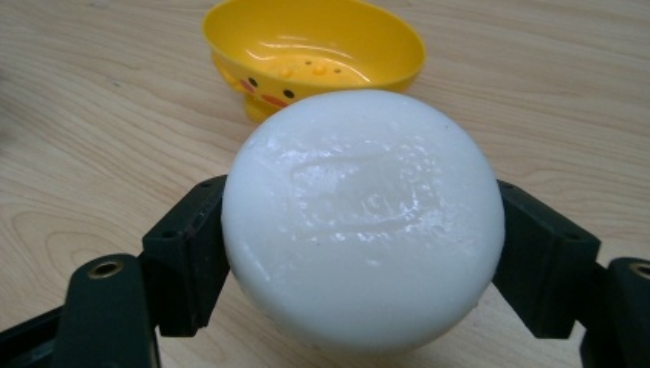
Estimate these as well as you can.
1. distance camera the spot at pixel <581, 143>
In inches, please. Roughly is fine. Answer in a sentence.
The range from the camera to the spot at pixel <581, 143> is 8 inches.
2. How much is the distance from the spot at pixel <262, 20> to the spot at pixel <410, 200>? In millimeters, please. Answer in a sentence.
The actual distance between the spot at pixel <262, 20> and the spot at pixel <410, 200> is close to 184 millimeters.
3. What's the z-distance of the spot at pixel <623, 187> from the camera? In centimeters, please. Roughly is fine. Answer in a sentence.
In this image, the depth of the spot at pixel <623, 187> is roughly 18 centimeters.
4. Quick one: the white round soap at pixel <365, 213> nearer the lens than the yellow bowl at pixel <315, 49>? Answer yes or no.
Yes.
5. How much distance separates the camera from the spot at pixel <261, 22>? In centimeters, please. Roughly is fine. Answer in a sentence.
Along the camera's viewing axis, the spot at pixel <261, 22> is 21 centimeters out.
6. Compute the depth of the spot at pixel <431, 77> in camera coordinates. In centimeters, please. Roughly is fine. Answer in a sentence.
Seen from the camera, the spot at pixel <431, 77> lies at a depth of 23 centimeters.
